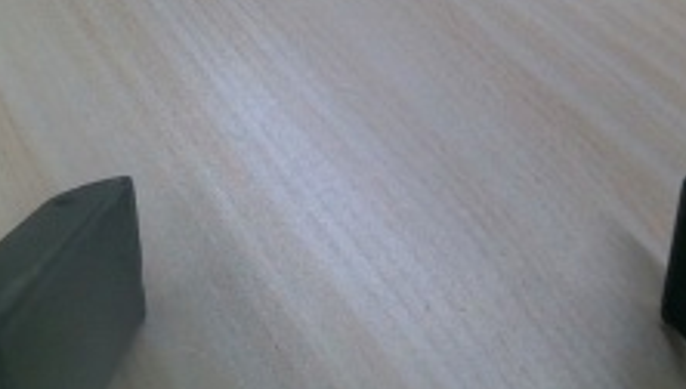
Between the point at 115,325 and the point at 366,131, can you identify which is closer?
the point at 115,325

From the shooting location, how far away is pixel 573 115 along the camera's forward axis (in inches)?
4.67

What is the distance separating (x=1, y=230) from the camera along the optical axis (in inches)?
4.30

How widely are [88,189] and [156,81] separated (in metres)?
0.04

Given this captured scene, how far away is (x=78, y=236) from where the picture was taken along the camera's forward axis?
0.07 m

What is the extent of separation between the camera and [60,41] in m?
0.13

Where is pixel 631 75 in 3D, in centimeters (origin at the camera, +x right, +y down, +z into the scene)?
(5.3, -2.2, 12.2)

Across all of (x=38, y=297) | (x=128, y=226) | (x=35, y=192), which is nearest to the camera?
(x=38, y=297)

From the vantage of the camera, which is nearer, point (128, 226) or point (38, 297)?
point (38, 297)

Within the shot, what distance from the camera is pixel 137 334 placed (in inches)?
4.03

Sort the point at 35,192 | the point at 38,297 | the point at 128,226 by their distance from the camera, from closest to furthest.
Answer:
the point at 38,297
the point at 128,226
the point at 35,192

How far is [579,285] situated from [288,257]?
0.149ft

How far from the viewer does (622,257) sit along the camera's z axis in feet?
0.35

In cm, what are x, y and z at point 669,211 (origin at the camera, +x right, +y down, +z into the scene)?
(5.4, 0.3, 11.0)

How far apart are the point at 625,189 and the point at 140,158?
8.2cm

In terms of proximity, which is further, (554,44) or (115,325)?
(554,44)

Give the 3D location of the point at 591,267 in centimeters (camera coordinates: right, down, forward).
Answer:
(3.9, 1.1, 10.6)

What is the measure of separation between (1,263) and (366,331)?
5.2 cm

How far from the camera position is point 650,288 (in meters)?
0.10

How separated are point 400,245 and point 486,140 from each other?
0.03 meters

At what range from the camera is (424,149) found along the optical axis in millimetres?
116

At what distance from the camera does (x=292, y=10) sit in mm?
130
